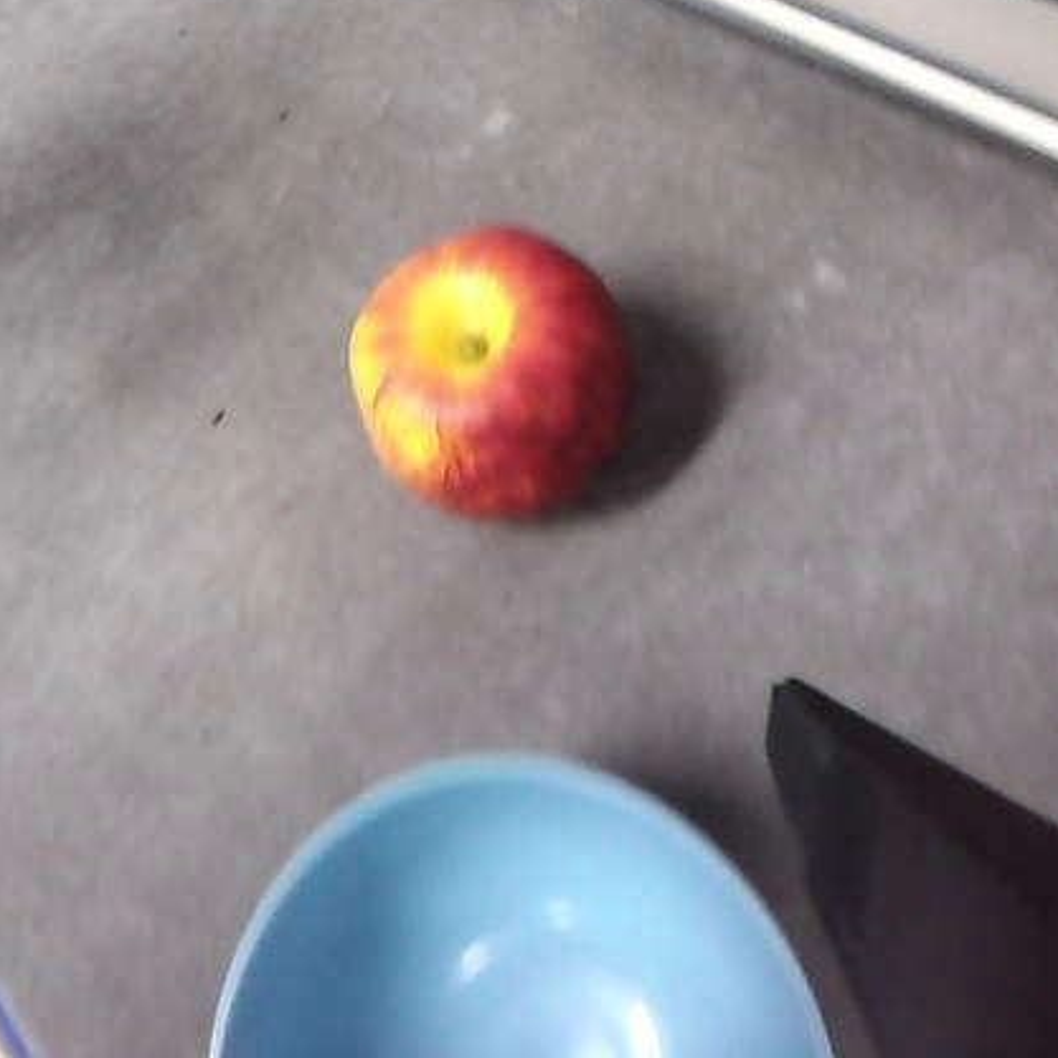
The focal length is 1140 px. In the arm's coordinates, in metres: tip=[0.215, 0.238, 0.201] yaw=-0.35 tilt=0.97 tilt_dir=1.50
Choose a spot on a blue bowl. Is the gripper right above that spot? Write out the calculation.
Blue bowl: at (506, 904)
Going straight down, the gripper lands at: (644, 937)
Gap right in the image: about -0.031 m
Gap up in the image: about 0.009 m
Image right, in the arm's axes = (cos(yaw), sin(yaw)) = (cos(-0.35), sin(-0.35)) = (0.939, -0.343)
Image up, in the arm's axes = (-sin(yaw), cos(yaw)) = (0.343, 0.939)
Move = gap right * image right + gap up * image up = -0.031 * (0.939, -0.343) + 0.009 * (0.343, 0.939) = (-0.026, 0.019) m
Goal = tip + move = (0.215, 0.238) + (-0.026, 0.019) = (0.189, 0.257) m
Length of the move = sqrt((-0.026)^2 + 0.019^2) = 0.032 m
Lined up (within 0.02 m)? 0.032 >= 0.02, so no
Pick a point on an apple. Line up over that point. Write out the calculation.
Apple: at (490, 346)
Going straight down, the gripper lands at: (644, 937)
Gap right in the image: about -0.013 m
Gap up in the image: about 0.127 m
Image right, in the arm's axes = (cos(yaw), sin(yaw)) = (cos(-0.35), sin(-0.35)) = (0.939, -0.343)
Image up, in the arm's axes = (-sin(yaw), cos(yaw)) = (0.343, 0.939)
Move = gap right * image right + gap up * image up = -0.013 * (0.939, -0.343) + 0.127 * (0.343, 0.939) = (0.031, 0.124) m
Goal = tip + move = (0.215, 0.238) + (0.031, 0.124) = (0.246, 0.362) m
Length of the move = sqrt(0.031^2 + 0.124^2) = 0.128 m
Lined up to begin with (within 0.02 m)? 0.128 >= 0.02, so no
